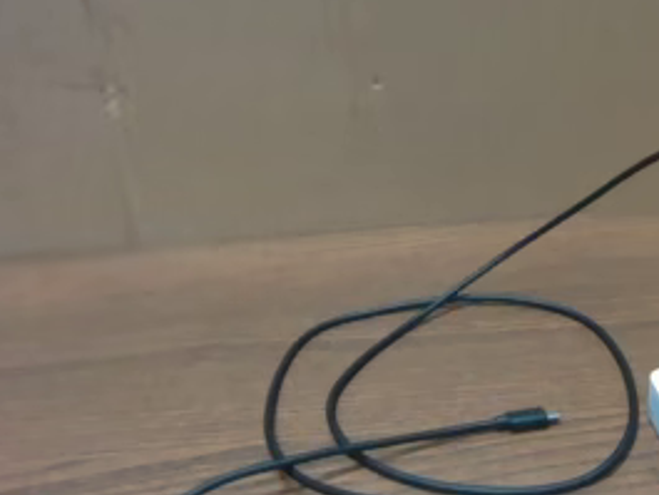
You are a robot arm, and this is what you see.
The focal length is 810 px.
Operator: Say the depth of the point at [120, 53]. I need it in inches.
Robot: 23.4
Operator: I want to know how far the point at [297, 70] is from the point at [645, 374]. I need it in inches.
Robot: 12.8
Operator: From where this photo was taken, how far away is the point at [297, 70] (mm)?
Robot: 590
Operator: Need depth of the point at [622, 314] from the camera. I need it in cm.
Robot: 47.4
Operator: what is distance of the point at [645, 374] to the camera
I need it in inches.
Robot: 16.4
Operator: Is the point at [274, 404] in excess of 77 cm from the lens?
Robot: No.
